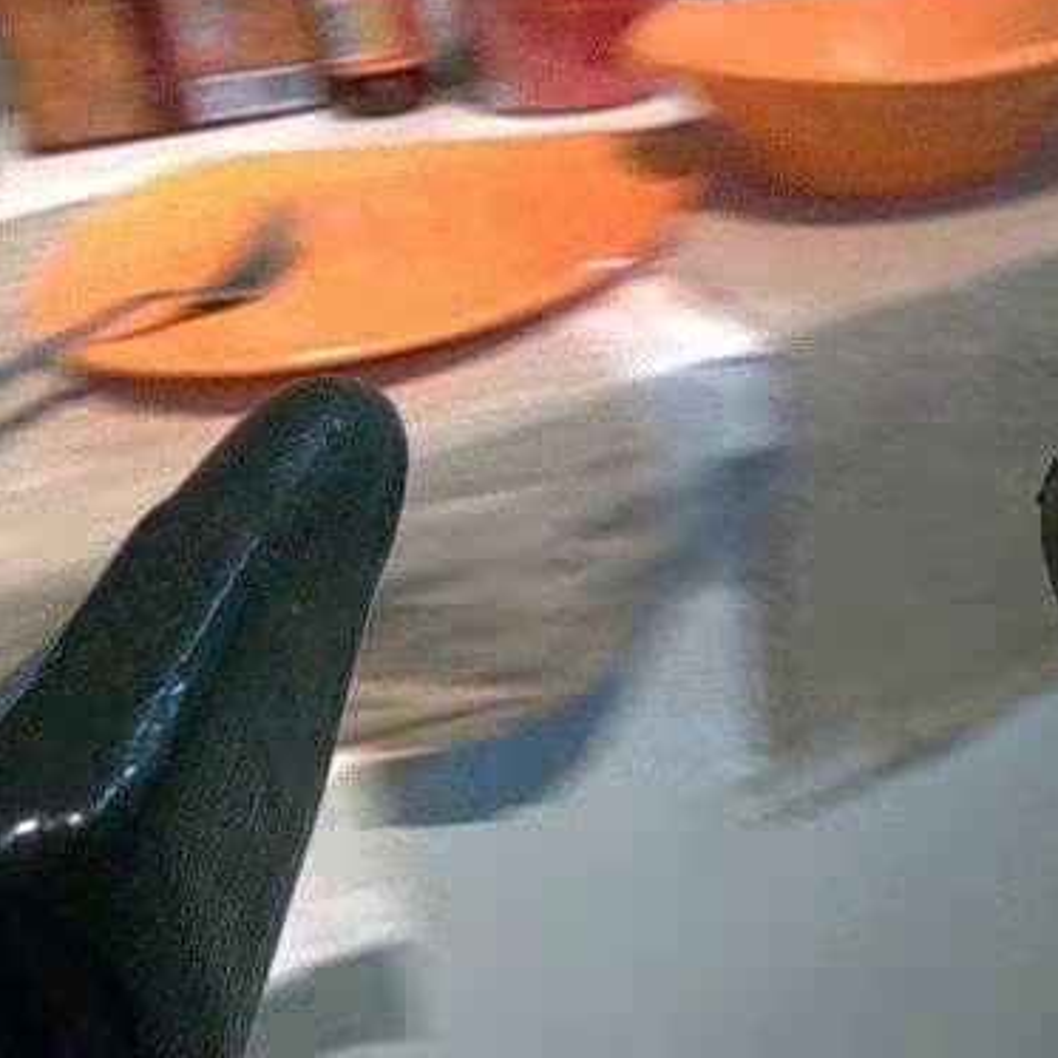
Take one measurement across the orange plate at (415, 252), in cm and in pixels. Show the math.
Real size ≈ 20.9 cm
Edge pixels: (32, 285), (662, 231)
Apparent size = √((662 - 32)² + (285 - 231)²) = 632 px
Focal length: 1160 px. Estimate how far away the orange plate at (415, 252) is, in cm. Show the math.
Distance = focal length × real size / apparent size = 1160 × 20.9 / 632 = 38.4 cm
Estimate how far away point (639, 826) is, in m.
0.400
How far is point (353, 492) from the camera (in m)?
0.091
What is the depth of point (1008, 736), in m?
0.470
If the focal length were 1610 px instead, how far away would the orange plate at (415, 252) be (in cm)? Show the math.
Distance = focal length × real size / apparent size = 1610 × 20.9 / 632 = 53.2 cm
